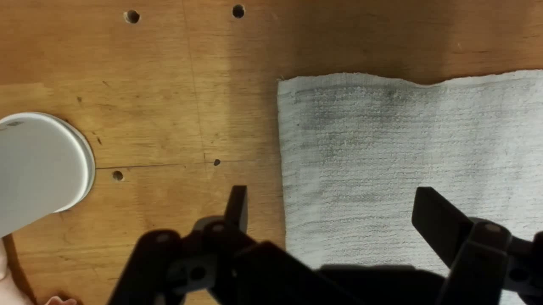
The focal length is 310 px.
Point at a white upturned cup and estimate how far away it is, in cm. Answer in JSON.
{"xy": [42, 165], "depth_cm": 22.7}
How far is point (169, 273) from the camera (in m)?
0.095
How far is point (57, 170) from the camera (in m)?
0.239
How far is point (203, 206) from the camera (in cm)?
28.1
